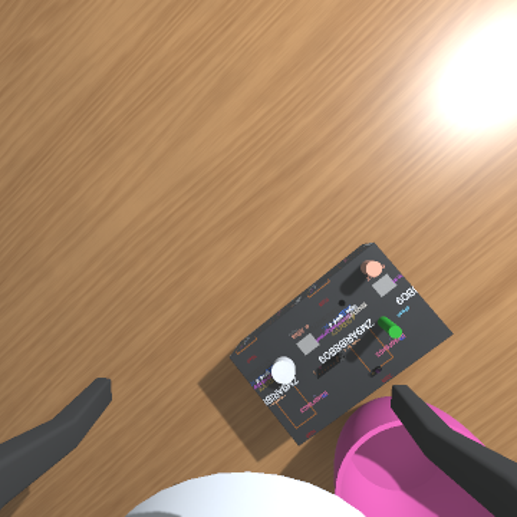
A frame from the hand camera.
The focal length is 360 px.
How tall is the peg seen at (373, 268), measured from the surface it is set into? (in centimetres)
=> 2.2
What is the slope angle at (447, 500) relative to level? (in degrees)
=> 73
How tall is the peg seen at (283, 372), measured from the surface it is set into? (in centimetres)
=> 1.0
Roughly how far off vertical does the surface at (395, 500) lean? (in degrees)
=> 23
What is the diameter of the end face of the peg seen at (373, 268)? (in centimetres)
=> 1.1
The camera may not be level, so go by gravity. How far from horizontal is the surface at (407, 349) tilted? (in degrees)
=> 0
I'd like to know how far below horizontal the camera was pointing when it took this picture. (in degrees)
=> 83
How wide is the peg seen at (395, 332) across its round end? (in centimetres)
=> 0.8
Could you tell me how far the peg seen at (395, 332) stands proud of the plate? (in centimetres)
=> 3.5
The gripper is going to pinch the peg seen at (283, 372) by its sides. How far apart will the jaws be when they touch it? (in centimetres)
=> 1.7
